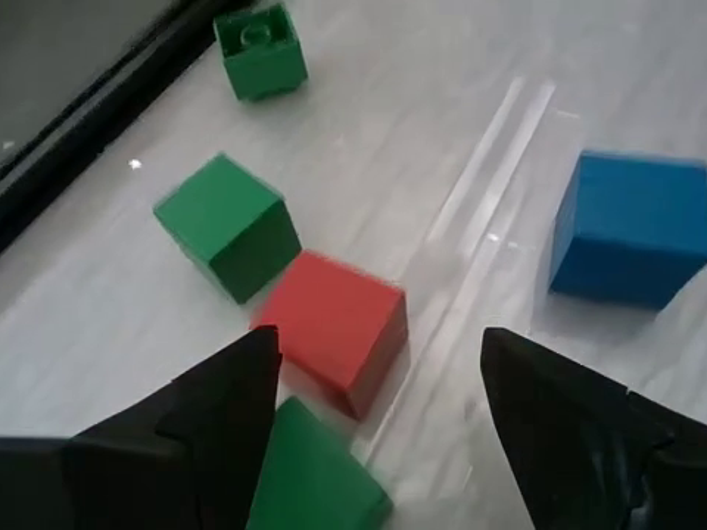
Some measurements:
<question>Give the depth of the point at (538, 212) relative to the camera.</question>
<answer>16.0 cm</answer>
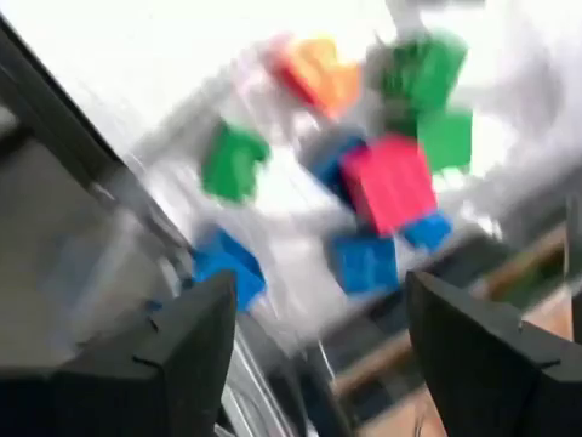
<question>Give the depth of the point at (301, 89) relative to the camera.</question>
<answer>18.0 cm</answer>
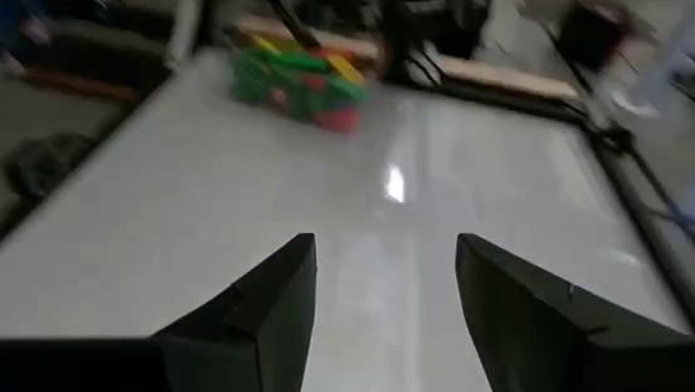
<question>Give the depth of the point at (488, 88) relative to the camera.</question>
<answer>82.7 cm</answer>
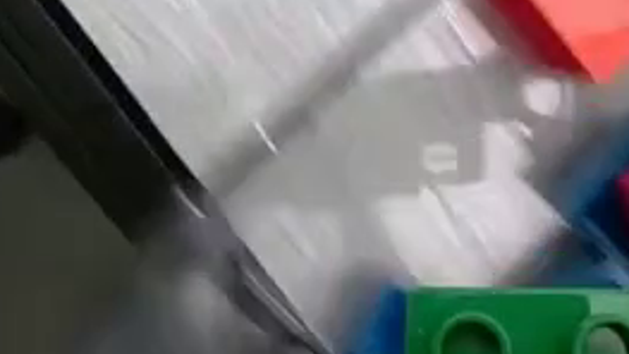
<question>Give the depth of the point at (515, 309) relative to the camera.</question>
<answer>8.9 cm</answer>
